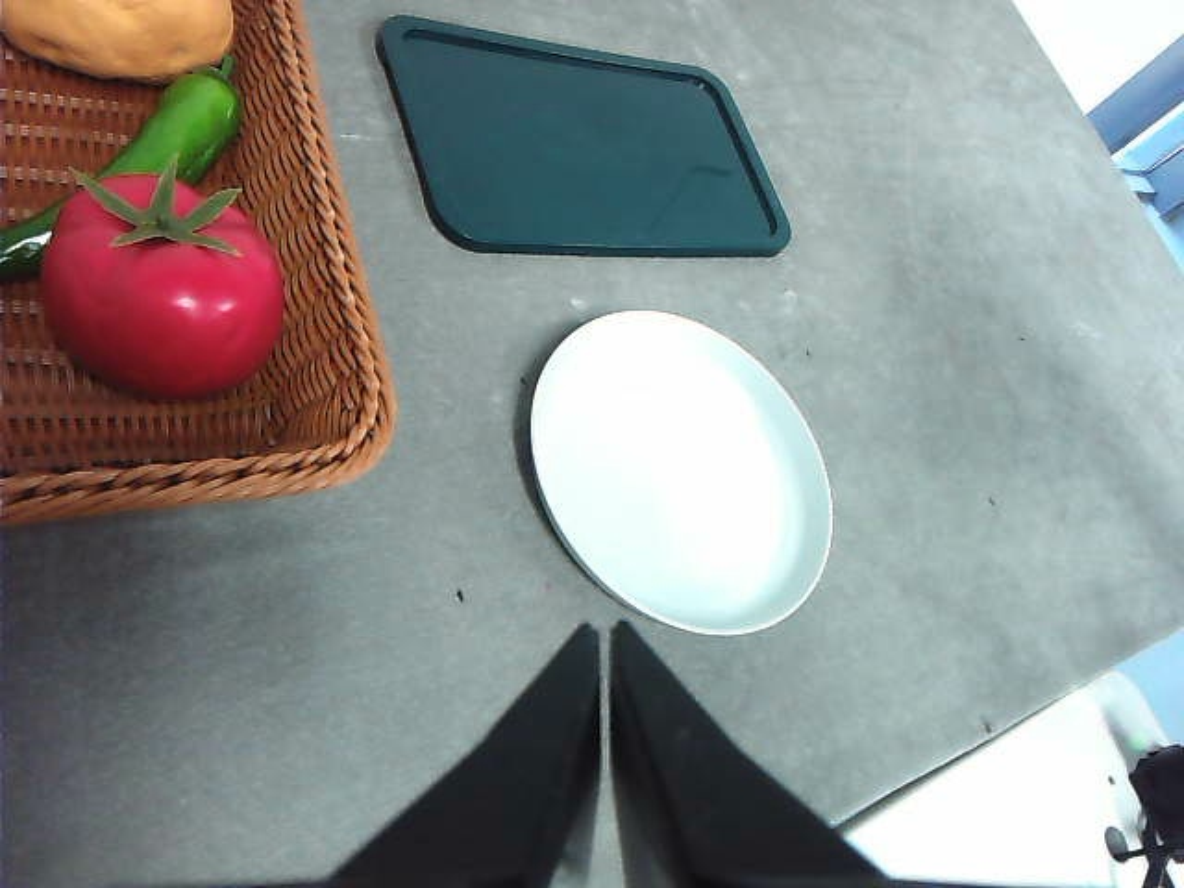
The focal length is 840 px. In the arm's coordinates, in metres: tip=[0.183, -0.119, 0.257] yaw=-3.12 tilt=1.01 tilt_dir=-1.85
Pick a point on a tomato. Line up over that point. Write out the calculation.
Tomato: at (160, 285)
Where the gripper would land: (323, 861)
Offset right in the picture ≈ -0.098 m
Offset up in the picture ≈ 0.155 m
Picture right, in the arm's axes = (cos(yaw), sin(yaw)) = (cos(-3.12), sin(-3.12)) = (-1.000, -0.022)
Picture up, in the arm's axes = (-sin(yaw), cos(yaw)) = (0.022, -1.000)
Move = offset right * picture right + offset up * picture up = -0.098 * (-1.000, -0.022) + 0.155 * (0.022, -1.000) = (0.101, -0.153) m
New position = tip + move = (0.183, -0.119) + (0.101, -0.153) = (0.284, -0.272) m
Length of the move = sqrt(0.101^2 + (-0.153)^2) = 0.183 m
Lined up before moving (within 0.02 m)? 0.183 >= 0.02, so no
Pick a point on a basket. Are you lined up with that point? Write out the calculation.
Basket: at (335, 354)
Where the gripper would land: (323, 861)
Offset right in the picture ≈ -0.037 m
Offset up in the picture ≈ 0.170 m
Picture right, in the arm's axes = (cos(yaw), sin(yaw)) = (cos(-3.12), sin(-3.12)) = (-1.000, -0.022)
Picture up, in the arm's axes = (-sin(yaw), cos(yaw)) = (0.022, -1.000)
Move = offset right * picture right + offset up * picture up = -0.037 * (-1.000, -0.022) + 0.170 * (0.022, -1.000) = (0.041, -0.169) m
New position = tip + move = (0.183, -0.119) + (0.041, -0.169) = (0.224, -0.288) m
Length of the move = sqrt(0.041^2 + (-0.169)^2) = 0.174 m
Lined up (within 0.02 m)? 0.174 >= 0.02, so no
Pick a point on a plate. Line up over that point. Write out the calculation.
Plate: at (679, 468)
Where the gripper would land: (323, 861)
Offset right in the picture ≈ 0.150 m
Offset up in the picture ≈ 0.197 m
Picture right, in the arm's axes = (cos(yaw), sin(yaw)) = (cos(-3.12), sin(-3.12)) = (-1.000, -0.022)
Picture up, in the arm's axes = (-sin(yaw), cos(yaw)) = (0.022, -1.000)
Move = offset right * picture right + offset up * picture up = 0.150 * (-1.000, -0.022) + 0.197 * (0.022, -1.000) = (-0.146, -0.200) m
New position = tip + move = (0.183, -0.119) + (-0.146, -0.200) = (0.037, -0.319) m
Length of the move = sqrt((-0.146)^2 + (-0.200)^2) = 0.248 m
Lined up before moving (within 0.02 m)? 0.248 >= 0.02, so no
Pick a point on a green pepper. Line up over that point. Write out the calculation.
Green pepper: at (176, 130)
Where the gripper would land: (323, 861)
Offset right in the picture ≈ -0.118 m
Offset up in the picture ≈ 0.261 m
Picture right, in the arm's axes = (cos(yaw), sin(yaw)) = (cos(-3.12), sin(-3.12)) = (-1.000, -0.022)
Picture up, in the arm's axes = (-sin(yaw), cos(yaw)) = (0.022, -1.000)
Move = offset right * picture right + offset up * picture up = -0.118 * (-1.000, -0.022) + 0.261 * (0.022, -1.000) = (0.124, -0.258) m
New position = tip + move = (0.183, -0.119) + (0.124, -0.258) = (0.307, -0.377) m
Length of the move = sqrt(0.124^2 + (-0.258)^2) = 0.286 m
Lined up before moving (within 0.02 m)? 0.286 >= 0.02, so no
